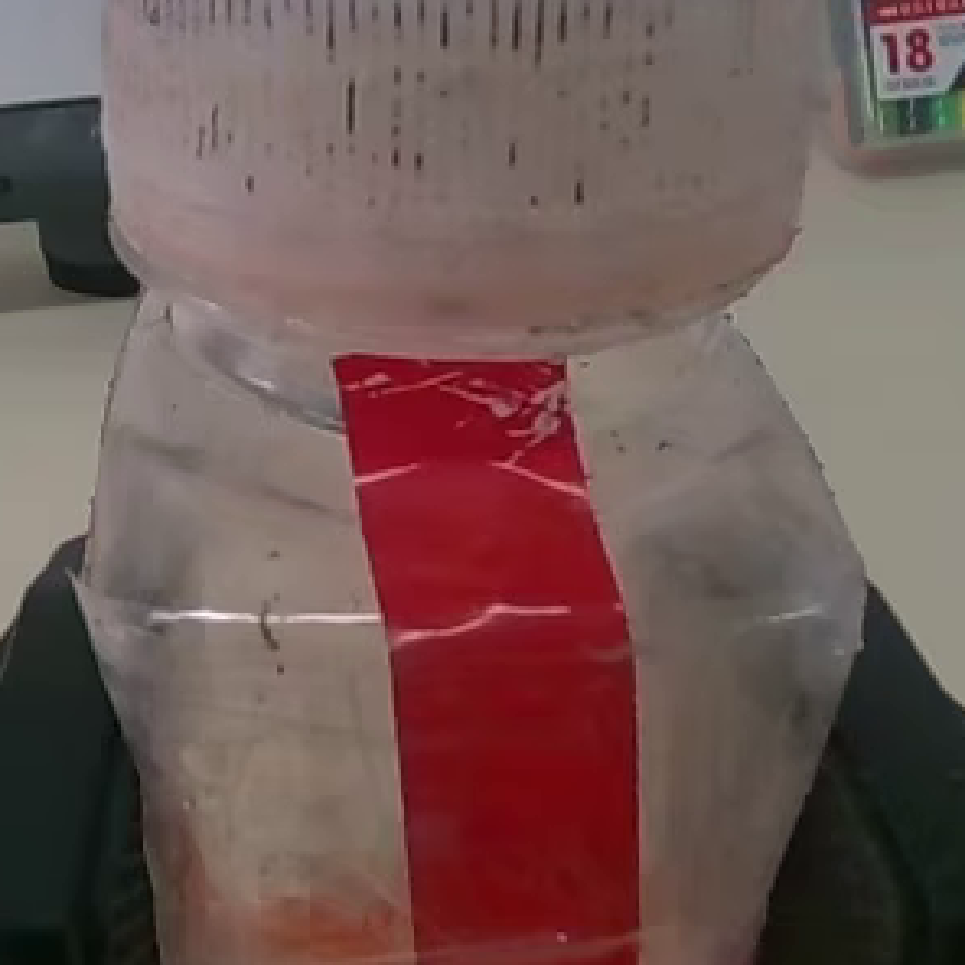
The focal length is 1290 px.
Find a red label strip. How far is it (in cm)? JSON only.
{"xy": [493, 575], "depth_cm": 5.9}
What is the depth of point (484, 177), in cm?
5.8
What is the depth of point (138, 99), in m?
0.063
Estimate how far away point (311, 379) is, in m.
0.065
